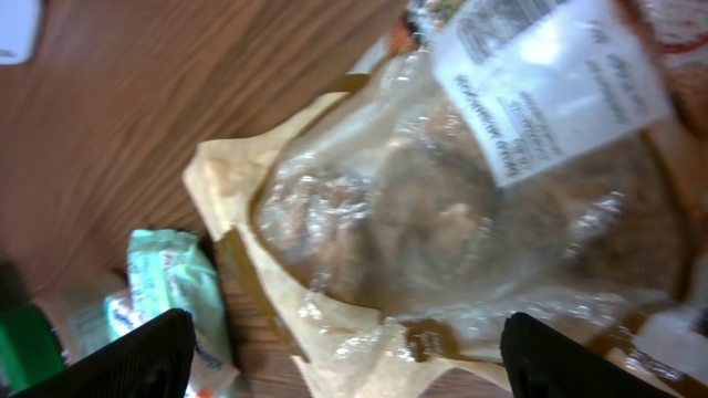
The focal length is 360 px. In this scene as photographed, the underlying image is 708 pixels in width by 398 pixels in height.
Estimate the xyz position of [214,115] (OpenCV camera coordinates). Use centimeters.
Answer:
(-7.5, -4.5, 19.5)

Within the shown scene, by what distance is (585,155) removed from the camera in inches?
4.05

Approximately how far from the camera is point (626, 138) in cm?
9.8

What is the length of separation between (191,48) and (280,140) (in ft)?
0.249

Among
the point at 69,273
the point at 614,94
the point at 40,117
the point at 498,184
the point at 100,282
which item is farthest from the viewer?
the point at 69,273

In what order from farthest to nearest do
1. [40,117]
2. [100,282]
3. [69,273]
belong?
[69,273] > [40,117] > [100,282]

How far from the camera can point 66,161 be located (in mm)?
322

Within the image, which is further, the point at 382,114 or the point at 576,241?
the point at 382,114

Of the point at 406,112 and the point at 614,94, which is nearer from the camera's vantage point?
the point at 614,94

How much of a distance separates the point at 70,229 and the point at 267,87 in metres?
0.321

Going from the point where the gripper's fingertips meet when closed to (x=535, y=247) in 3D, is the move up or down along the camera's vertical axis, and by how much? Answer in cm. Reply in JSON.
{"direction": "up", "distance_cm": 1.8}

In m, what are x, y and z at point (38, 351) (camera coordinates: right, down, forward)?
(-0.221, 0.109, 0.252)

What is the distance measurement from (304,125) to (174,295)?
14.7cm

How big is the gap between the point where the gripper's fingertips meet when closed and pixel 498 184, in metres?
0.068

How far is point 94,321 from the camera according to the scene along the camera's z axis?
279 millimetres

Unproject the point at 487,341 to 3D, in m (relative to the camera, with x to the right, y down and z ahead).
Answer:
(0.051, 0.054, 0.135)

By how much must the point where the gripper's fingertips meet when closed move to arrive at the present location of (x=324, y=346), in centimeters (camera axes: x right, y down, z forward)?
(-1.2, 3.3, 6.8)

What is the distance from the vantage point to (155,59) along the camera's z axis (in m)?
0.212

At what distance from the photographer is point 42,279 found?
0.460 metres

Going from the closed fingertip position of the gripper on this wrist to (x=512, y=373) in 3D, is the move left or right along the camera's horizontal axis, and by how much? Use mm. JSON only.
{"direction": "right", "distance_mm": 41}

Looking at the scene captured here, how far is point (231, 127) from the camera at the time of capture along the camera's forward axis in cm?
19.0

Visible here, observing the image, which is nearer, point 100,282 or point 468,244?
point 468,244

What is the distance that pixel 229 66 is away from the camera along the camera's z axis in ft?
0.589

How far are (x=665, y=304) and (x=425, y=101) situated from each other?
95 millimetres

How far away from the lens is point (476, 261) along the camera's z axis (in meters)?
0.130

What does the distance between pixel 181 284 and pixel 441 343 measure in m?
0.164

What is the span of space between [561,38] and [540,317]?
3.50 inches
